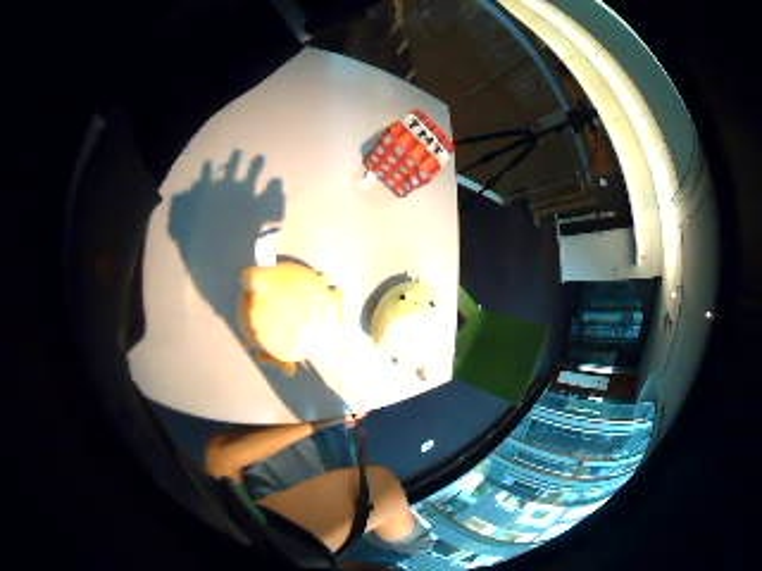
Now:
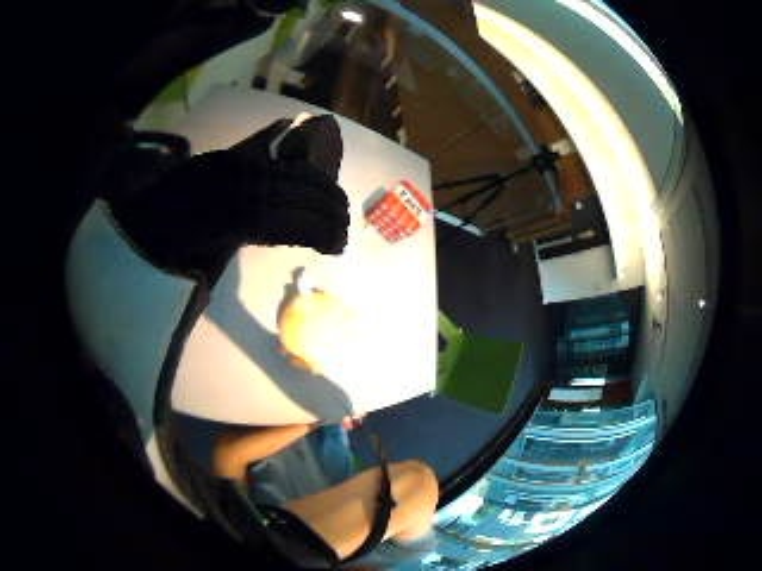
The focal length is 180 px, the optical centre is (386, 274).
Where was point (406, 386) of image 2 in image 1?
[415, 383]
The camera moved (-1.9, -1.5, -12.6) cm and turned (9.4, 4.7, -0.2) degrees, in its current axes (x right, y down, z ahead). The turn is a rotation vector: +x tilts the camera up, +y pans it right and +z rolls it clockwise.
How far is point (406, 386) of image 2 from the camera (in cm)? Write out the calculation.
In image 1: (415, 383)
Lens distortion: too large to triangulate
Depth ≈ 42.7 cm
